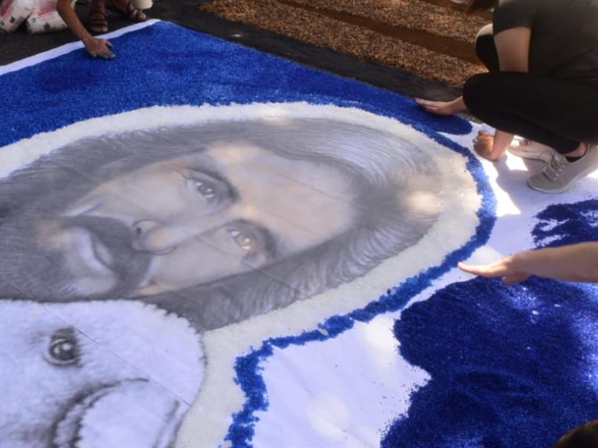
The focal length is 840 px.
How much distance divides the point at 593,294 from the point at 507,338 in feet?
1.29

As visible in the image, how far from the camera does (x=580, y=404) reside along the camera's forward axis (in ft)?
7.23

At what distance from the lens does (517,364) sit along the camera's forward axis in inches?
90.9

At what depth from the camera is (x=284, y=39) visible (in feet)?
13.5

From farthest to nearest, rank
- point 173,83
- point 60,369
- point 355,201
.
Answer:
point 173,83
point 355,201
point 60,369

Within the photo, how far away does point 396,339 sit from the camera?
235cm

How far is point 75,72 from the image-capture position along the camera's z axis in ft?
11.8

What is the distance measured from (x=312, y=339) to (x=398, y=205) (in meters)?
0.80

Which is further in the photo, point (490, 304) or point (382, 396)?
point (490, 304)

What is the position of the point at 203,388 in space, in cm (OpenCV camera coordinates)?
(-24, 41, 208)

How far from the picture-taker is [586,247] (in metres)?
1.91

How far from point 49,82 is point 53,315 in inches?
61.5

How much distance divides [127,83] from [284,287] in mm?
1470

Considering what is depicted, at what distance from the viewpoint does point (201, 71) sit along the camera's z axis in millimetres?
3685

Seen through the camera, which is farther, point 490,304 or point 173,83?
point 173,83

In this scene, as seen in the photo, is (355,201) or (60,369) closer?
(60,369)

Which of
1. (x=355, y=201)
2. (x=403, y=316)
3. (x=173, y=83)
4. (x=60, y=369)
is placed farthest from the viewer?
(x=173, y=83)

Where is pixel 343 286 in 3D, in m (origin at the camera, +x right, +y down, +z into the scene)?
(0.13, 0.19, 2.53)

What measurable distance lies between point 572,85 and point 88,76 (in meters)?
1.94

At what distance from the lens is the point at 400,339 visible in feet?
7.72

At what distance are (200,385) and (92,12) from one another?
2557 millimetres

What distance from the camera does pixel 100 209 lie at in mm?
2661

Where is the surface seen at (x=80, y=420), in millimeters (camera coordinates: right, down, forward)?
(-513, 462, 1927)
